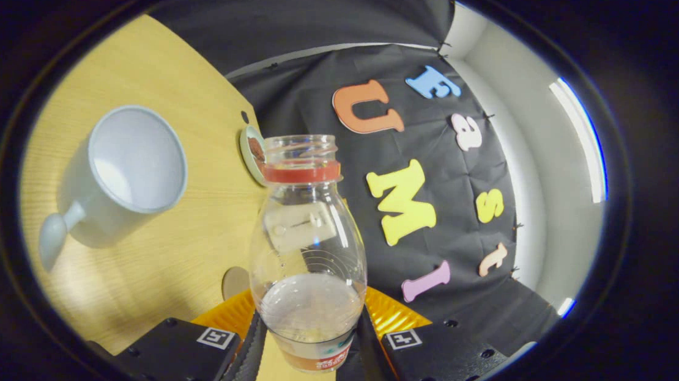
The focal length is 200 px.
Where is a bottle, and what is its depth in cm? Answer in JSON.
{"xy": [307, 269], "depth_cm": 8.3}
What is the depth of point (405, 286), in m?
0.82
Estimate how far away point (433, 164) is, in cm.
81.0
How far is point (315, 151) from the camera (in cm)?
8.1
